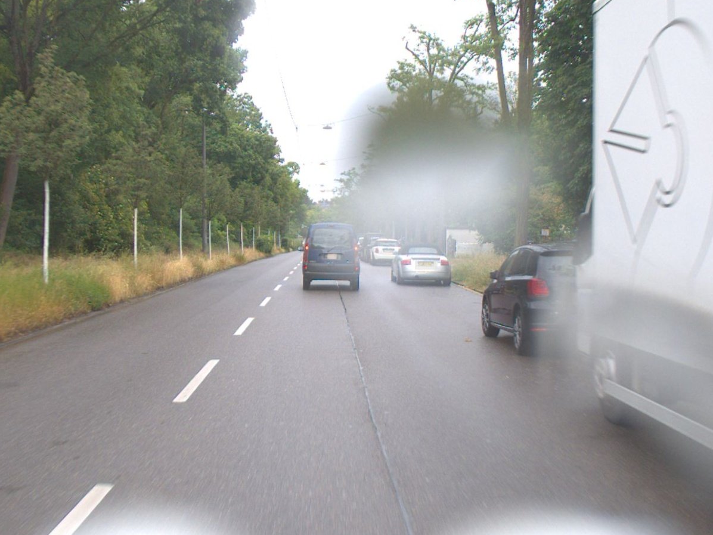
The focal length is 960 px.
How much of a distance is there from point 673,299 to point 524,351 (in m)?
7.07

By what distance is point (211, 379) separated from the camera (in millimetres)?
10130

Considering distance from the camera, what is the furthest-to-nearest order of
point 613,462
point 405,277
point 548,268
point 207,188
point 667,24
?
point 207,188
point 405,277
point 548,268
point 613,462
point 667,24

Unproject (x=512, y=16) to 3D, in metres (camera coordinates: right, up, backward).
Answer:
(5.03, 7.71, -30.88)

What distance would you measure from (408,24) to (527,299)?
41110mm

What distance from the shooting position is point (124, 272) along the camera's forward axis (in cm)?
2226

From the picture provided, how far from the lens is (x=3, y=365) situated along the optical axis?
11600 mm

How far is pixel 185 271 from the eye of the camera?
32570 mm

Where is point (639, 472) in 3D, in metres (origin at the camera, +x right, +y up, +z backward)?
(1.90, -1.31, -6.57)

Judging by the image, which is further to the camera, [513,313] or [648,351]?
[513,313]

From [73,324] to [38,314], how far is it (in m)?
1.96

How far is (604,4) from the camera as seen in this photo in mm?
7535

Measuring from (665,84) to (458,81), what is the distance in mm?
45467

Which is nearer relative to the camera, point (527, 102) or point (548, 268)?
point (548, 268)

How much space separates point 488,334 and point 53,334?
272 inches

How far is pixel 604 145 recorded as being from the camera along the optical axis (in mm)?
7566

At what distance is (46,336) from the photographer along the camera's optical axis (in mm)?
16040

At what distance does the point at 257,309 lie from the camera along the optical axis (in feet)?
64.9

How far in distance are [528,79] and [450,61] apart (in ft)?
68.4

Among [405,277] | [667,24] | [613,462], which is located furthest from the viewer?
[405,277]

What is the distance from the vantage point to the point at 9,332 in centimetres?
1427

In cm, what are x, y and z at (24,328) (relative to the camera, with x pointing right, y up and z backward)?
(-521, -92, -1499)

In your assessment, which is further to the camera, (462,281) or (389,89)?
(389,89)
